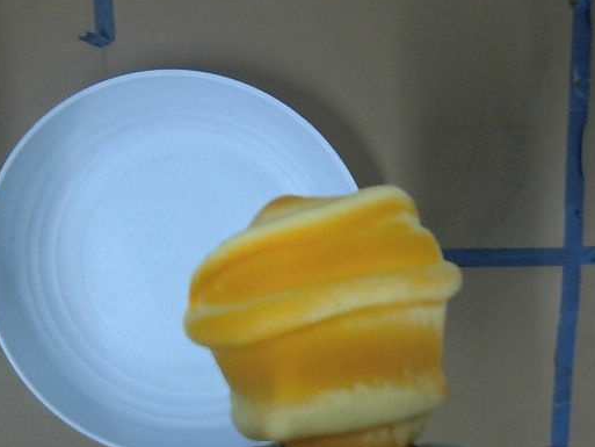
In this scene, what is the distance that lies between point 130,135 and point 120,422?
153 millimetres

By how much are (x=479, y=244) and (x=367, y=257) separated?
0.20 metres

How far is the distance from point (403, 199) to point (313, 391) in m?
0.04

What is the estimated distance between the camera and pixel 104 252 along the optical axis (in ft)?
0.95

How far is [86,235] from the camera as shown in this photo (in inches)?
11.32

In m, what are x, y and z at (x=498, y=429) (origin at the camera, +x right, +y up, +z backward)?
(0.113, -0.116, -0.305)

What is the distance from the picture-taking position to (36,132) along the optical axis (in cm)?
25.6

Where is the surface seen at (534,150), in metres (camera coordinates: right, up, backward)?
(0.123, 0.038, -0.282)

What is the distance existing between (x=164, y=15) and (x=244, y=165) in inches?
3.38

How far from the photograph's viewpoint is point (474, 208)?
0.29 m

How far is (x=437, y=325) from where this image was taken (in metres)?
0.11

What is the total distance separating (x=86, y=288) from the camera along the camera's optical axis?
29.1 centimetres

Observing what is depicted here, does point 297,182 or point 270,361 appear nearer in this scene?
point 270,361

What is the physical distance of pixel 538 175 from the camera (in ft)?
0.93

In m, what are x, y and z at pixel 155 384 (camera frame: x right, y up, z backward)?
(-0.079, -0.090, -0.298)

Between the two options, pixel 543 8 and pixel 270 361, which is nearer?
pixel 270 361

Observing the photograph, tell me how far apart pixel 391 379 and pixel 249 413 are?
28 millimetres

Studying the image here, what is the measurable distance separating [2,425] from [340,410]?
287 mm

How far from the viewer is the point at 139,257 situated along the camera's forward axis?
29.0 centimetres

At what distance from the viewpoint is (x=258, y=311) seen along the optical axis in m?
0.10

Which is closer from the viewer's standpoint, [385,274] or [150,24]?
[385,274]
